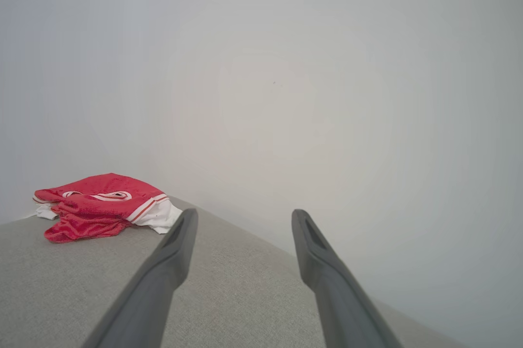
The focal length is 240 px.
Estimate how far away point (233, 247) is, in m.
0.451
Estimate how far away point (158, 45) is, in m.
0.840
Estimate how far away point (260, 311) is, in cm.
30.7
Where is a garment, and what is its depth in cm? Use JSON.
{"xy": [107, 202], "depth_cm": 43.4}
